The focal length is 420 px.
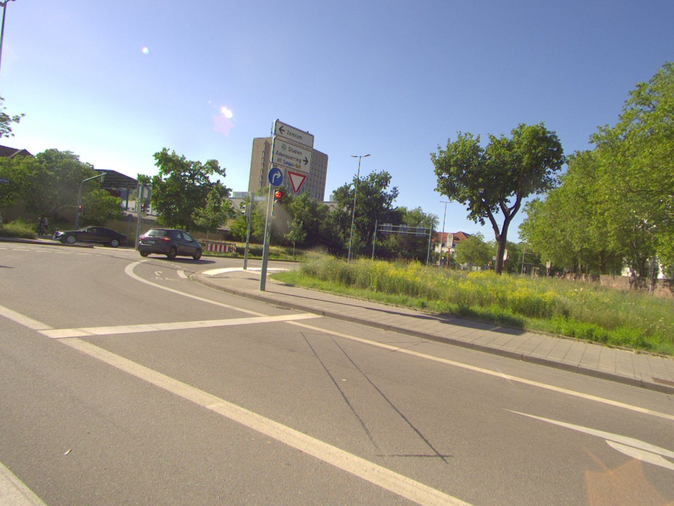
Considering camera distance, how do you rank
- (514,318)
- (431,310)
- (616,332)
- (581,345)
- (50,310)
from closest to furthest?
(50,310), (581,345), (616,332), (514,318), (431,310)

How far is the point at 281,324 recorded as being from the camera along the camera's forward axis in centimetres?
886

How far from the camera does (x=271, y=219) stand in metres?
70.2

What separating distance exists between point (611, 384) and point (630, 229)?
135 feet

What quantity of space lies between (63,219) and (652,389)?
60.0m

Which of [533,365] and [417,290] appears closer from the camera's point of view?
[533,365]

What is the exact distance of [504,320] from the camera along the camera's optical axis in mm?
11266

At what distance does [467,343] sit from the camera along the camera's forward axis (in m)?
8.65

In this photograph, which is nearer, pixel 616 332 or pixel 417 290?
pixel 616 332

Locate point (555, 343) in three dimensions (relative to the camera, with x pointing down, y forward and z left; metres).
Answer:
(2.05, 9.49, -5.20)

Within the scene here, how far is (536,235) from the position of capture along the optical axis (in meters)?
52.3

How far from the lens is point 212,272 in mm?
18676

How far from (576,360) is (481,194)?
19.5 m

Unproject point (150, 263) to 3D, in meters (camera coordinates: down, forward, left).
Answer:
(0.46, 19.37, 8.38)

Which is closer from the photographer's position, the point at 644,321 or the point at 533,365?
the point at 533,365

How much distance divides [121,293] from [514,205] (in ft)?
82.1

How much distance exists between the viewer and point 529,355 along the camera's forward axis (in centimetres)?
803

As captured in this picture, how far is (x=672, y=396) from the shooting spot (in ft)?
21.3

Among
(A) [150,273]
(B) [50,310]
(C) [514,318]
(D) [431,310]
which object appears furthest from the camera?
(A) [150,273]

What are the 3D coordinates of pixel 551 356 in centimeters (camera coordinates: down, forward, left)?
(200, 801, -431)

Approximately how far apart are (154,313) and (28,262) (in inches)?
376

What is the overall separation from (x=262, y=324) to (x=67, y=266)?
9.93 m

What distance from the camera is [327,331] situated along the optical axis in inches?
344
